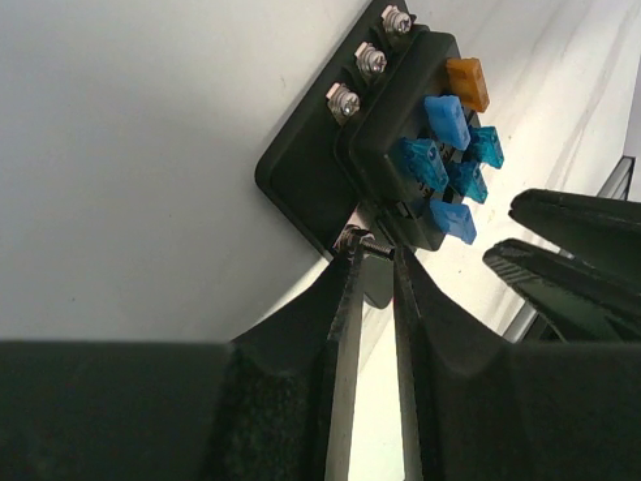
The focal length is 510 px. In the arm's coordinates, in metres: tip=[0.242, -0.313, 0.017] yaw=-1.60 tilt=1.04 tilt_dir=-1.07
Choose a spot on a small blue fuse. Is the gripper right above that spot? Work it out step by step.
Small blue fuse: at (465, 175)
Going straight down, the gripper lands at: (345, 247)
Error right in the image ≈ 0.031 m
Error up in the image ≈ 0.018 m
Image right, in the arm's axes = (cos(yaw), sin(yaw)) = (cos(-1.60), sin(-1.60)) = (-0.029, -1.000)
Image up, in the arm's axes = (-sin(yaw), cos(yaw)) = (1.000, -0.029)
Move = error right * image right + error up * image up = 0.031 * (-0.029, -1.000) + 0.018 * (1.000, -0.029) = (0.017, -0.032) m
New position = tip + move = (0.242, -0.313) + (0.017, -0.032) = (0.259, -0.345) m
Length of the move = sqrt(0.017^2 + (-0.032)^2) = 0.036 m
Lined up (within 0.02 m)? 0.036 >= 0.02, so no
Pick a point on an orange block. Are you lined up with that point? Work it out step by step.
Orange block: at (465, 76)
Going straight down, the gripper lands at: (345, 247)
Error right in the image ≈ 0.030 m
Error up in the image ≈ 0.049 m
Image right, in the arm's axes = (cos(yaw), sin(yaw)) = (cos(-1.60), sin(-1.60)) = (-0.029, -1.000)
Image up, in the arm's axes = (-sin(yaw), cos(yaw)) = (1.000, -0.029)
Move = error right * image right + error up * image up = 0.030 * (-0.029, -1.000) + 0.049 * (1.000, -0.029) = (0.048, -0.031) m
New position = tip + move = (0.242, -0.313) + (0.048, -0.031) = (0.290, -0.344) m
Length of the move = sqrt(0.048^2 + (-0.031)^2) = 0.057 m
Lined up (within 0.02 m)? 0.057 >= 0.02, so no
